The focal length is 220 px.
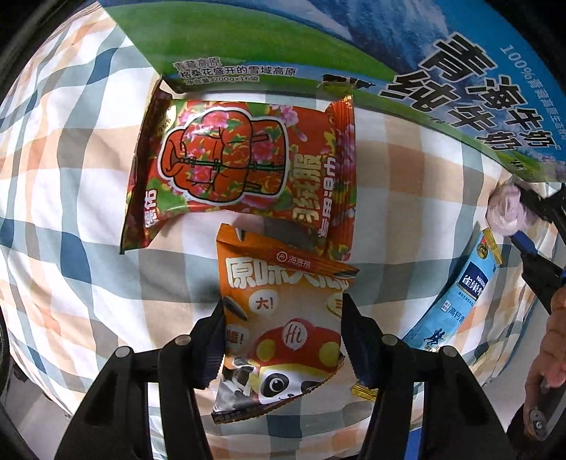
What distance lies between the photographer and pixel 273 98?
0.122 metres

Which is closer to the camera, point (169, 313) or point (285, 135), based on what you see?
point (285, 135)

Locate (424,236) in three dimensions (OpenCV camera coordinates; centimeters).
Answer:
(9.9, -0.3, 13.1)

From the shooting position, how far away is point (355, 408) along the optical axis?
5.54 inches

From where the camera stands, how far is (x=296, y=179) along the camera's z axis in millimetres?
111

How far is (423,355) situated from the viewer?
2.58 inches

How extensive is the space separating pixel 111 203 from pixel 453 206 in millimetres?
253

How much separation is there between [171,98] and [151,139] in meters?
0.030

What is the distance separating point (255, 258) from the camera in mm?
100

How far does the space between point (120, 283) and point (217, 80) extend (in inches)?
6.01

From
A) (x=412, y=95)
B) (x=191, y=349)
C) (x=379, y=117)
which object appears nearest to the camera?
(x=191, y=349)

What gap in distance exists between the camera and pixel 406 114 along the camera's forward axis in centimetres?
11.8

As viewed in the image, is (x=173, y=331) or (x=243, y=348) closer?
(x=243, y=348)

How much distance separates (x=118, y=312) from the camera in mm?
122

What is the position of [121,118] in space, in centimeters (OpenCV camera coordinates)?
(-12.0, -9.0, 10.7)

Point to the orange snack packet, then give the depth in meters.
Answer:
[283, 329], 0.093 meters

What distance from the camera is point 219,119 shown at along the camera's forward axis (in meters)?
0.102

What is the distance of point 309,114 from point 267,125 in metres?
0.025

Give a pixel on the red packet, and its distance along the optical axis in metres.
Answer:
(244, 170), 0.107 metres
